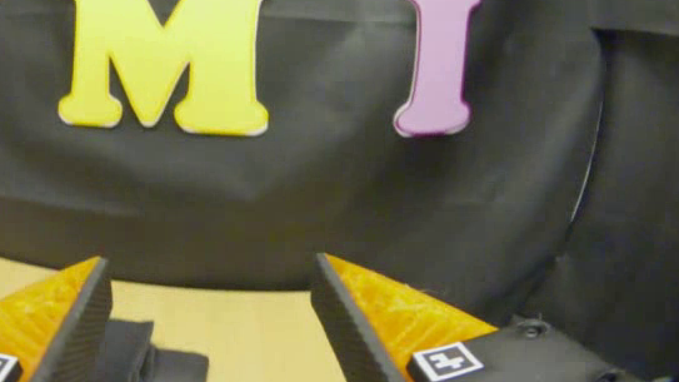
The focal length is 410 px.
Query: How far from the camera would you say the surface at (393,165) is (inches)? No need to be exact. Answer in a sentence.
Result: From where the picture was taken, the surface at (393,165) is about 28 in away.
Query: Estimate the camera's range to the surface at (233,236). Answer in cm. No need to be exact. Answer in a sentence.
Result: Seen from the camera, the surface at (233,236) lies at a depth of 69 cm.
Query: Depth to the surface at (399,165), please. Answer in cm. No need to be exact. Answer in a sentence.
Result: Looking through the camera, the surface at (399,165) is about 72 cm away.
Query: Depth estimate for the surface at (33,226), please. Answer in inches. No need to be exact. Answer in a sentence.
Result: The distance between the lens and the surface at (33,226) is 23 in.
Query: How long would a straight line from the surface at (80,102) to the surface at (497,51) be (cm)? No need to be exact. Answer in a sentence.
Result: The surface at (80,102) and the surface at (497,51) sit about 77 cm from each other.
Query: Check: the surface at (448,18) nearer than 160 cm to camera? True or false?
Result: True.
